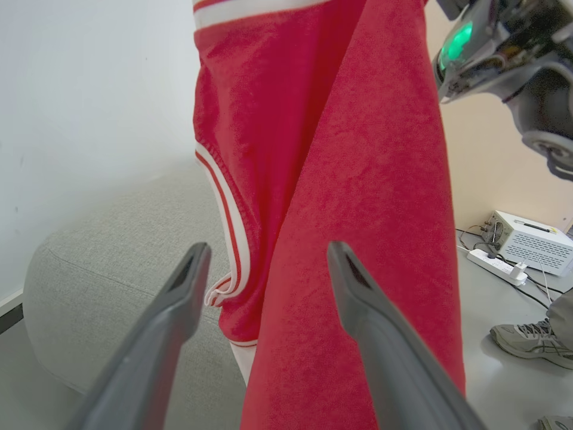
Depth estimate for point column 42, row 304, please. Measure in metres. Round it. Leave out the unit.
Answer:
0.35
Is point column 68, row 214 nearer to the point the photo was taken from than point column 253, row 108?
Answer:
no
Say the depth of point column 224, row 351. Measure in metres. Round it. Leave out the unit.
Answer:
0.32
